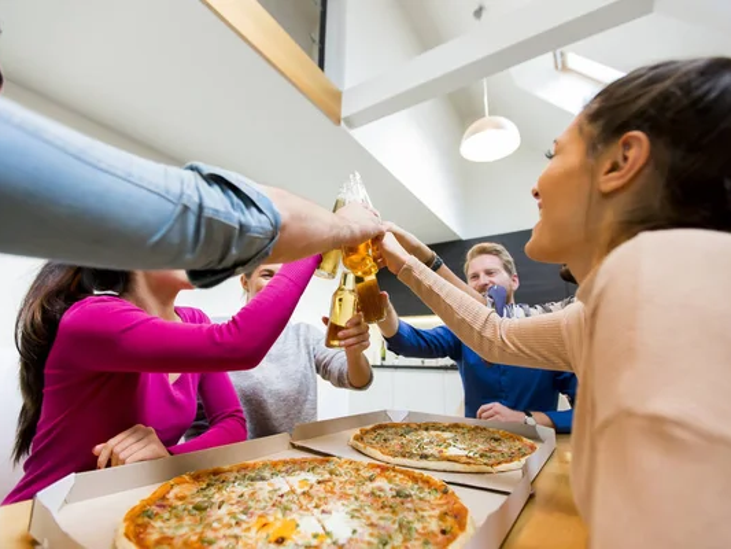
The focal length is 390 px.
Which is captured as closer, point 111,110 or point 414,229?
point 111,110

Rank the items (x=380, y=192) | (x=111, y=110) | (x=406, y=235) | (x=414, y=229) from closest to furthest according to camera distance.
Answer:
(x=406, y=235) < (x=111, y=110) < (x=380, y=192) < (x=414, y=229)

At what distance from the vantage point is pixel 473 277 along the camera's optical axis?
75.4 inches

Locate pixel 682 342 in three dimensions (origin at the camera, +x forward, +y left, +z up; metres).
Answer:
(0.27, -0.21, -0.05)

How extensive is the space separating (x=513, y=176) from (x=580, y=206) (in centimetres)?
400

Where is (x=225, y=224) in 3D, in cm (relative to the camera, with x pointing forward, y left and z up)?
(35, 12, 4)

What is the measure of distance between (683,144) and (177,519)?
79 cm

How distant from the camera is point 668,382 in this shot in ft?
0.87

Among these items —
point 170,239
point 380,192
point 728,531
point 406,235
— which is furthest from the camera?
point 380,192

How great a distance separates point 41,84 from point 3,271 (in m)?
0.71

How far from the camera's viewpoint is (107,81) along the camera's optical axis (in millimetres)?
1476

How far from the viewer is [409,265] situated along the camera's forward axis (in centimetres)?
97

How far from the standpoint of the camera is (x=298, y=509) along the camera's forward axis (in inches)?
23.8

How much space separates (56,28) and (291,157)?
3.52 feet

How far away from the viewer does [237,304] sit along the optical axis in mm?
2383

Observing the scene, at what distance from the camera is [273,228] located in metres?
0.40

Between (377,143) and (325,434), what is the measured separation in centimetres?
174

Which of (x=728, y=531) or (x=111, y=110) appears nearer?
(x=728, y=531)

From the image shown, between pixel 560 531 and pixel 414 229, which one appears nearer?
pixel 560 531

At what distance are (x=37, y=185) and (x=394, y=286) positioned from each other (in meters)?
3.87

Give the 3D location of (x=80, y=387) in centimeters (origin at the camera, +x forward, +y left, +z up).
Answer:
(79, 58, -23)

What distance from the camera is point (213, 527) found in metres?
0.55

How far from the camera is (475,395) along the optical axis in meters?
1.73
